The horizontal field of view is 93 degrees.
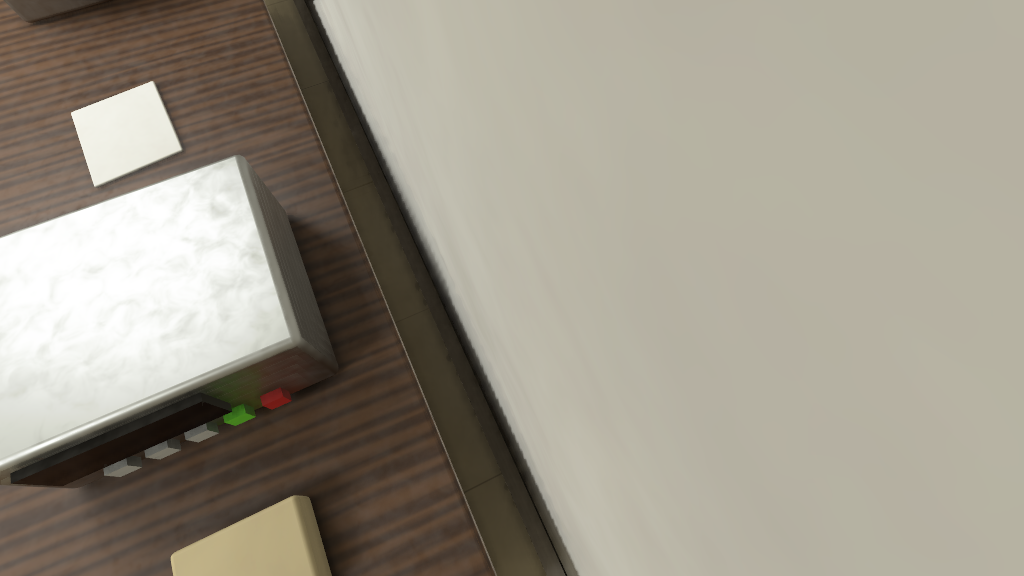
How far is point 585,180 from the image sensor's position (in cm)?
20.8

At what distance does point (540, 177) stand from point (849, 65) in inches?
7.20

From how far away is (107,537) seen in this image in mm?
1145

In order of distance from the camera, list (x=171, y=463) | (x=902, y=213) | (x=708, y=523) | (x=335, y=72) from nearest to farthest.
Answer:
(x=902, y=213), (x=708, y=523), (x=171, y=463), (x=335, y=72)

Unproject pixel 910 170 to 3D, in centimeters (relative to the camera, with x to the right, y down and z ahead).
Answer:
(6.7, -2.0, 8.2)

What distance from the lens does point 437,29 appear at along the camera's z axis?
336mm

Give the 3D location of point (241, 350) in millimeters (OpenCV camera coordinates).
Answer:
(-572, 132, 1038)

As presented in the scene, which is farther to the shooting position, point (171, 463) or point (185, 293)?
point (171, 463)

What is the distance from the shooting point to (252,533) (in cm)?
106.6

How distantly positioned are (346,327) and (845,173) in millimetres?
1371

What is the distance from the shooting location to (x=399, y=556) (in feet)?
3.70

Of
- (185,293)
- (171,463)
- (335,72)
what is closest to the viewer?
(185,293)

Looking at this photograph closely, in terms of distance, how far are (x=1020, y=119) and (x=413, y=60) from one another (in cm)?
47.4

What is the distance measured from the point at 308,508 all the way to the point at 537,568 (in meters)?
1.07

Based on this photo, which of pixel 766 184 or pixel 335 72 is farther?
pixel 335 72

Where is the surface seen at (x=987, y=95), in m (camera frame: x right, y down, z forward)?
(0.066, -0.027, 0.069)

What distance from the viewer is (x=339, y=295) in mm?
1395

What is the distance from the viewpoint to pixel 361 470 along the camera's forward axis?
1.20 m

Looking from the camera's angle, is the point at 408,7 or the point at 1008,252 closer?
the point at 1008,252

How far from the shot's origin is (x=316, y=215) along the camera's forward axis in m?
1.50

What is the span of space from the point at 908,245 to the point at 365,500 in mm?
1275

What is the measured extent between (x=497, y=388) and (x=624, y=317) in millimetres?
1036

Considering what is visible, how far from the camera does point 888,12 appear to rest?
7.6cm
